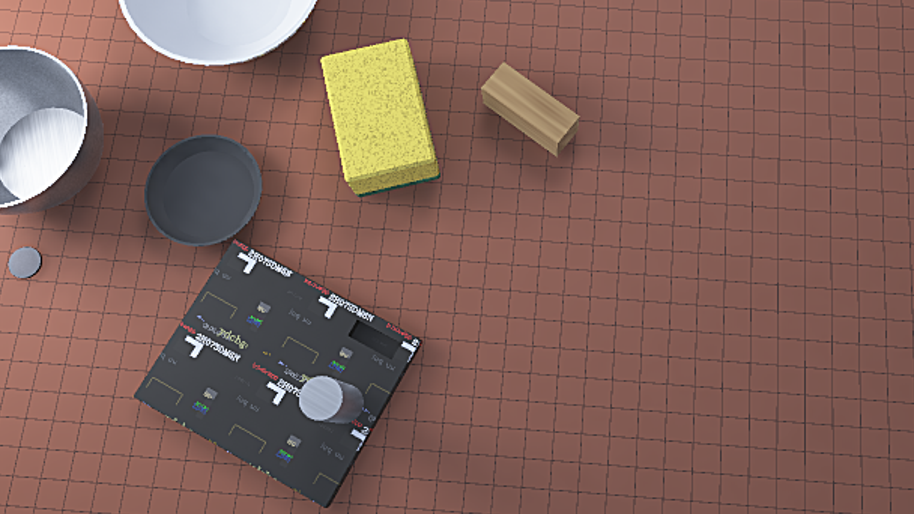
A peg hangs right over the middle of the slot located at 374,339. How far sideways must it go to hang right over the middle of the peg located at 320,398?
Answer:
4.3 centimeters
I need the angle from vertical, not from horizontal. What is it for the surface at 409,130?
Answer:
90 degrees
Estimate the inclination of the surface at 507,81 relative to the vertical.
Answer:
90 degrees
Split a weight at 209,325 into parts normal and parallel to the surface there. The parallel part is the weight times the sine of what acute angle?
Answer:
0 degrees
